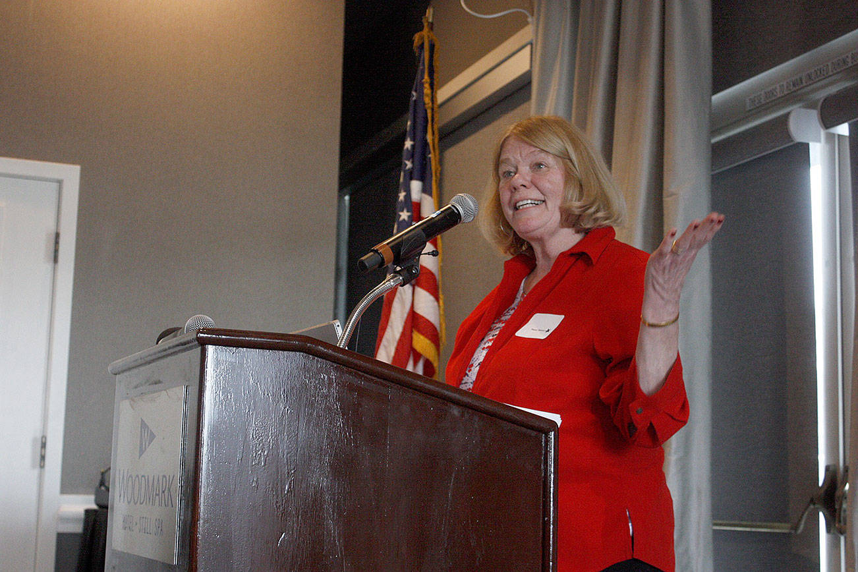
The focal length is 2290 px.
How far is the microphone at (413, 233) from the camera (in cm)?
406.9
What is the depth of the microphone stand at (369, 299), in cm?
406.6
